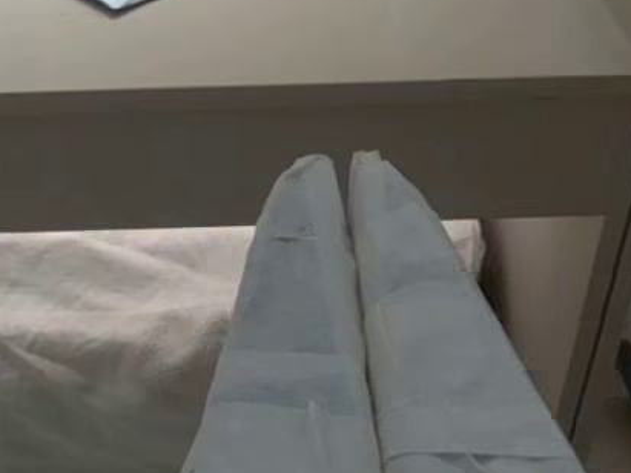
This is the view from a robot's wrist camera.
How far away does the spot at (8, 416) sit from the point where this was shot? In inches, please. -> Depth: 33.6 in.
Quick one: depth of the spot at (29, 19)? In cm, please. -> 61.5 cm or so.
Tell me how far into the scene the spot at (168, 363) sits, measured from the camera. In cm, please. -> Its depth is about 84.4 cm.
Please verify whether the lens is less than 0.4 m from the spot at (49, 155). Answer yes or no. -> no
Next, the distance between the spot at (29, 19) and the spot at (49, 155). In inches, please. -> It's about 4.0 in.
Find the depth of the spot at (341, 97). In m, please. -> 0.559 m, roughly.
